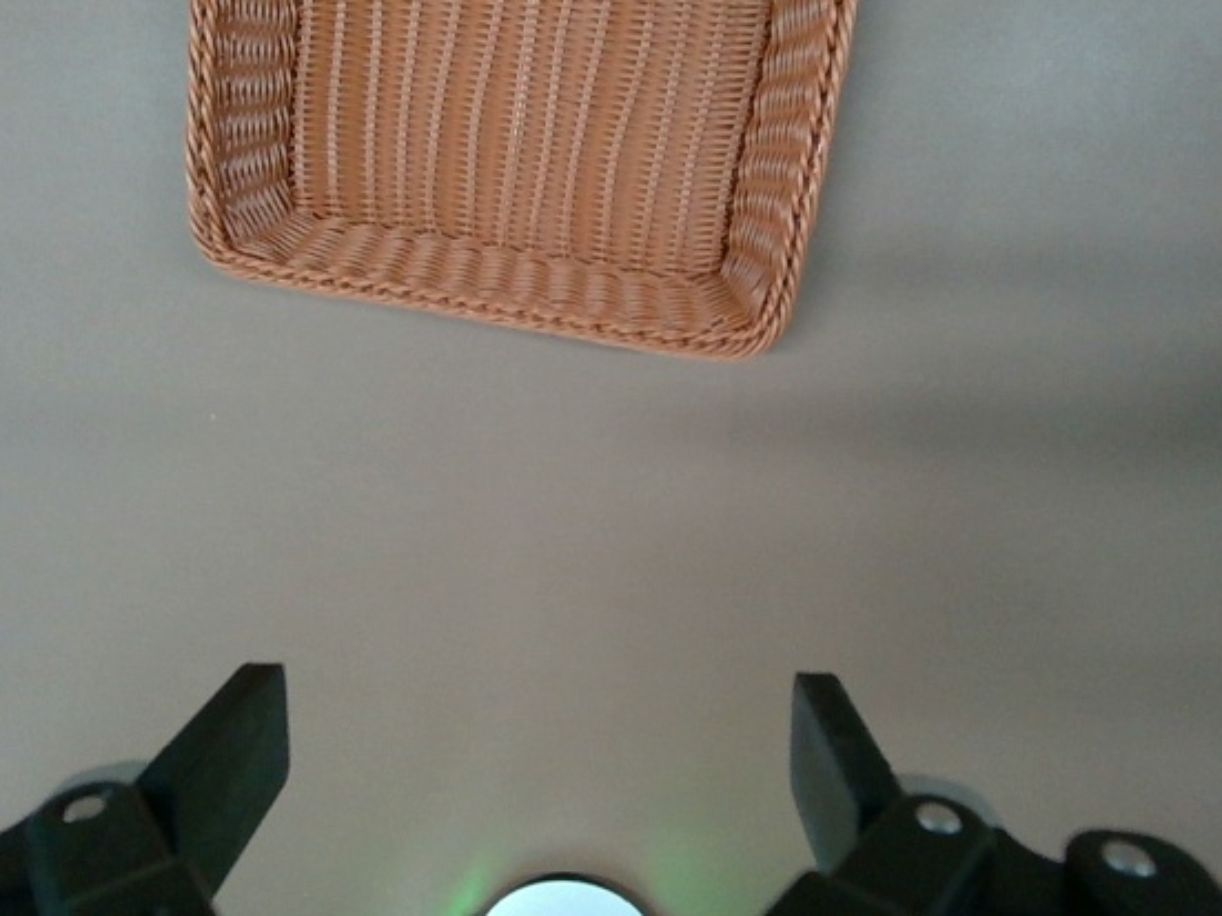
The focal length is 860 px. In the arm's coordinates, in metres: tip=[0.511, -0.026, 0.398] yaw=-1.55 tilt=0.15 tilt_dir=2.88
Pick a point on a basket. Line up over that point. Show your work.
Basket: pixel (522, 89)
Where the gripper would land: (603, 349)
Gap right in the image ≈ -0.046 m
Gap up in the image ≈ 0.157 m
Image right, in the arm's axes = (cos(yaw), sin(yaw)) = (cos(-1.55), sin(-1.55)) = (0.021, -1.000)
Image up, in the arm's axes = (-sin(yaw), cos(yaw)) = (1.000, 0.021)
Move = gap right × image right + gap up × image up = -0.046 × (0.021, -1.000) + 0.157 × (1.000, 0.021) = (0.156, 0.049) m
Target = tip + move = (0.511, -0.026) + (0.156, 0.049) = (0.667, 0.023) m
Length of the move = √(0.156² + 0.049²) = 0.164 m
Lined up before the move (within 0.02 m)? 0.164 ≥ 0.02, so no
